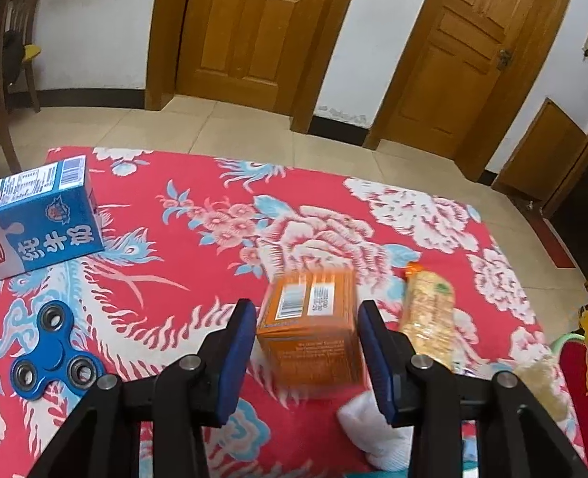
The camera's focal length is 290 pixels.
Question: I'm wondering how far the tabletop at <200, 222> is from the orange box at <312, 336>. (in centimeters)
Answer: About 16.3 cm, straight-line.

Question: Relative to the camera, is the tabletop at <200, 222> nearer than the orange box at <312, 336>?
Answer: No

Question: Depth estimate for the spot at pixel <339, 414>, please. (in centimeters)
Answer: The spot at pixel <339, 414> sits about 14.2 cm away.

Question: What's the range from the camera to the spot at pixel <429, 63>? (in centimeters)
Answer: The camera is 146.1 cm from the spot at pixel <429, 63>.

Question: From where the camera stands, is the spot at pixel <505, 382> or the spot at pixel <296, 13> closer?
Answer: The spot at pixel <505, 382>, by the look of it.

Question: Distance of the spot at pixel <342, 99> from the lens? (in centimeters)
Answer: I'd estimate 148.1 cm.

